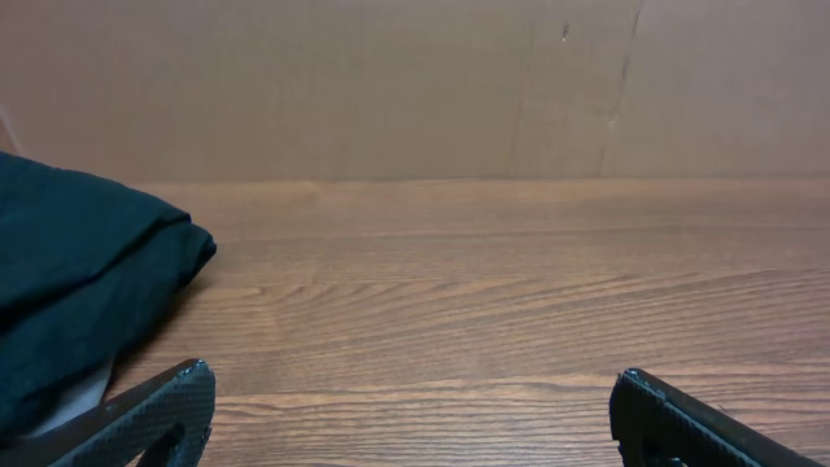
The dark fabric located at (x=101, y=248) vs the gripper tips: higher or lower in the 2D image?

Higher.

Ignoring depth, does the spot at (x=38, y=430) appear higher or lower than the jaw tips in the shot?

Lower.

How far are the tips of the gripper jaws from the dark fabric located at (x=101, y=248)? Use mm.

294 mm.

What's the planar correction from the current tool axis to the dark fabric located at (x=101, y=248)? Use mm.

Left: 219 mm and down: 64 mm.

